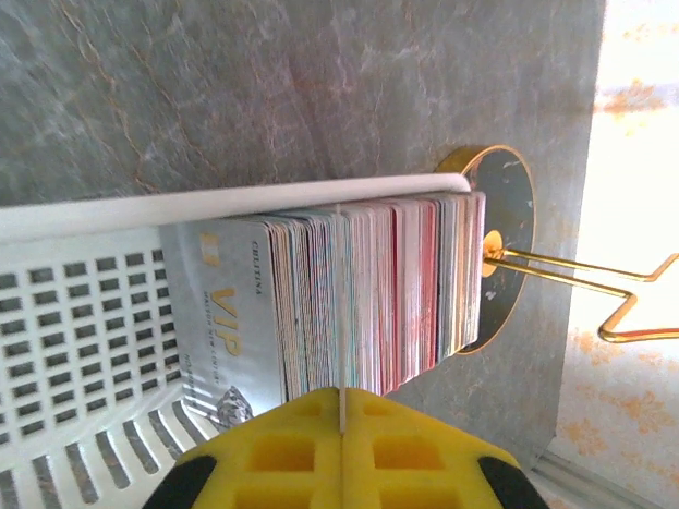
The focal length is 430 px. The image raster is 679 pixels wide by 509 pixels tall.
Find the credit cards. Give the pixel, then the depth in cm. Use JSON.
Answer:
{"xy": [374, 297], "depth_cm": 17.0}

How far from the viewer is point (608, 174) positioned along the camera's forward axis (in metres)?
0.475

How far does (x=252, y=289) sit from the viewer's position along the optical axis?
137mm

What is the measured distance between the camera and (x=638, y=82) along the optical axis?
1.420 feet

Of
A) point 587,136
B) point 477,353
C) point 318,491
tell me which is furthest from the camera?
point 587,136

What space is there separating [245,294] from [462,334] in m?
0.134

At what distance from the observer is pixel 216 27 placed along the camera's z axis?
16.2cm

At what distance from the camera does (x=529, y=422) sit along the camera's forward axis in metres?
0.513

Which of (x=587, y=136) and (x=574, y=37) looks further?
(x=587, y=136)

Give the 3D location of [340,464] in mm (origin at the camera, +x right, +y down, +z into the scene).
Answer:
(0, 31, 62)

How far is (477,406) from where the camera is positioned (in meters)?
0.398

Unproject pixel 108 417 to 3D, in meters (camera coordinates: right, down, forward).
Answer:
(-0.087, 0.061, 0.161)

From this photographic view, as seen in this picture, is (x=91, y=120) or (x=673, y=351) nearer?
(x=91, y=120)

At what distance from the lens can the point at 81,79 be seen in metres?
0.136

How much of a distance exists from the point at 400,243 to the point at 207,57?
10.5cm

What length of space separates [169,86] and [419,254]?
119mm

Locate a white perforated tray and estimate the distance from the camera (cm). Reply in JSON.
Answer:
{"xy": [80, 318], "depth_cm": 14.7}

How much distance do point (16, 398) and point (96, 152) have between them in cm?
8.4

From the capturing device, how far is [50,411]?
14.6 cm
